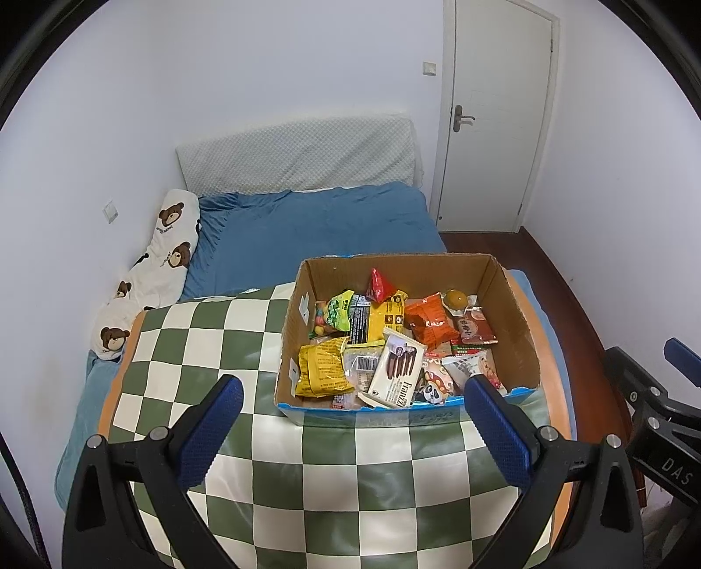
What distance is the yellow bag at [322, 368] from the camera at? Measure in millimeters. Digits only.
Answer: 349
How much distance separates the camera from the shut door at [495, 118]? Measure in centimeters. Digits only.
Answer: 133.6
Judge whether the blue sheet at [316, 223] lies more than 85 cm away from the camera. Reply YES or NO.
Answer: YES.
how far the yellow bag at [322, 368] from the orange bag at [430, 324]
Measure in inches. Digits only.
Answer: 7.4
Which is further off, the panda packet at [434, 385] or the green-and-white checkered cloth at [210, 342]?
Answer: green-and-white checkered cloth
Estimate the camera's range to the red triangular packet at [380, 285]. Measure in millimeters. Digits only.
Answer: 444
